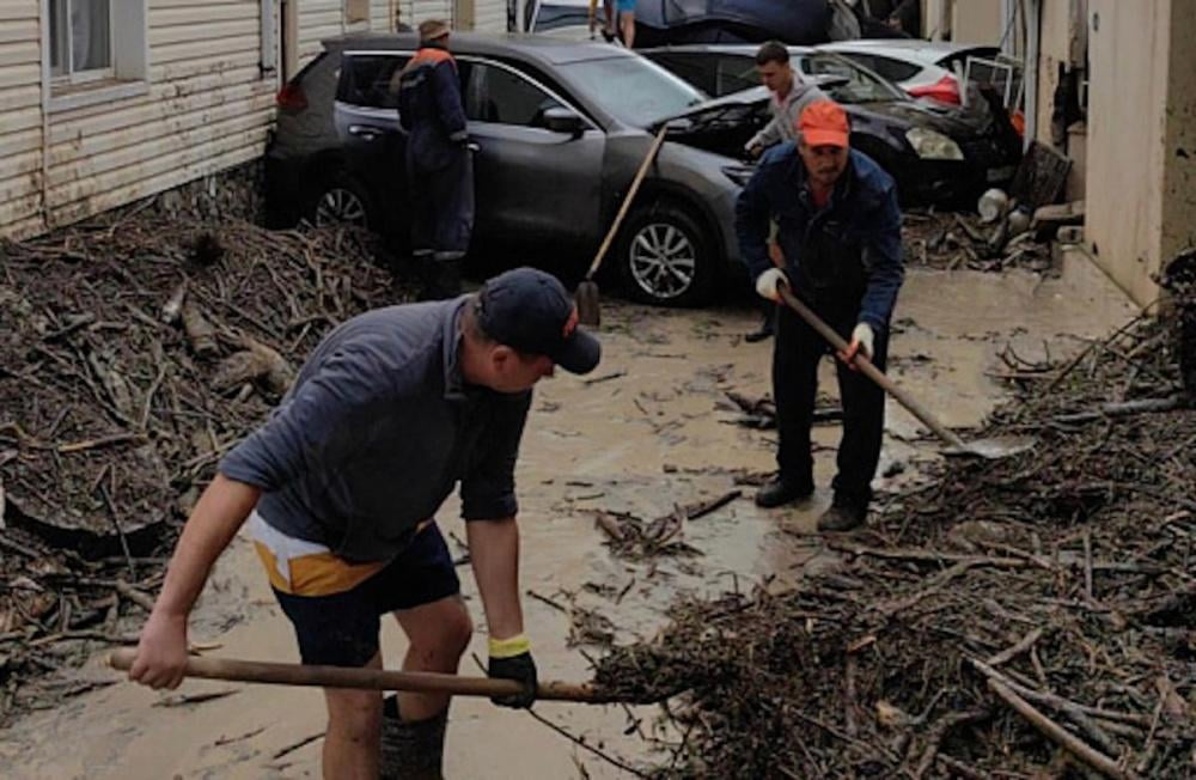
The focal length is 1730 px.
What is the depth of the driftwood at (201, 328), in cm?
896.1
